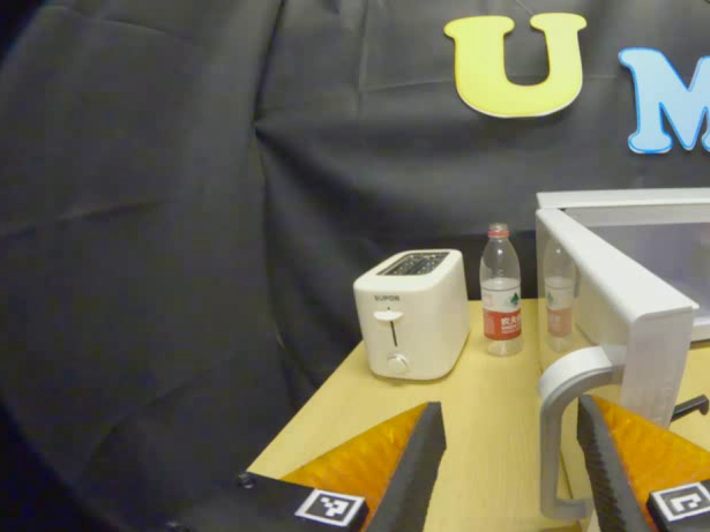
**Can you tell how far pixel (x=577, y=100) is from the camera?**
Approximately 654 mm.

**How far is the white toaster at (x=411, y=312) from where the picture was taken?**
I'd say 514 mm.

**camera distance: pixel (x=390, y=443) less than pixel (x=471, y=346)? (Y/N)**
Y

**What margin of depth does pixel (x=223, y=250) have over pixel (x=669, y=248)?**
The gap is 324 mm.

**the depth at pixel (x=669, y=64)?**
The camera is 529 mm from pixel (x=669, y=64).

